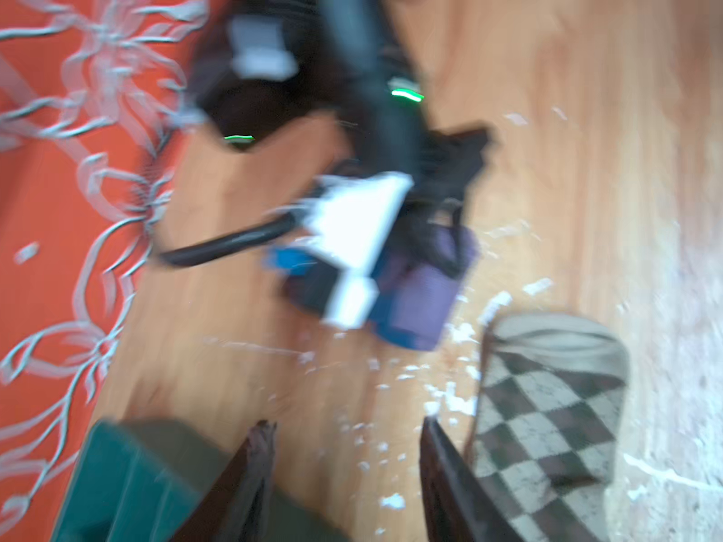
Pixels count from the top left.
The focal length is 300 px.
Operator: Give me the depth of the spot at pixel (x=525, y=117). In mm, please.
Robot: 285
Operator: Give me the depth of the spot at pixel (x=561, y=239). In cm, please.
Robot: 25.2
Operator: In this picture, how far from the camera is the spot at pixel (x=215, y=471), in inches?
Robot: 11.1
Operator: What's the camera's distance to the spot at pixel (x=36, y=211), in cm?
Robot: 38.6
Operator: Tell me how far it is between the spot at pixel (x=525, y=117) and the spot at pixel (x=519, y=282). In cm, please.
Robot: 14.5
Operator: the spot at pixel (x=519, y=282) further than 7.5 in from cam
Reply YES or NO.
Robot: YES
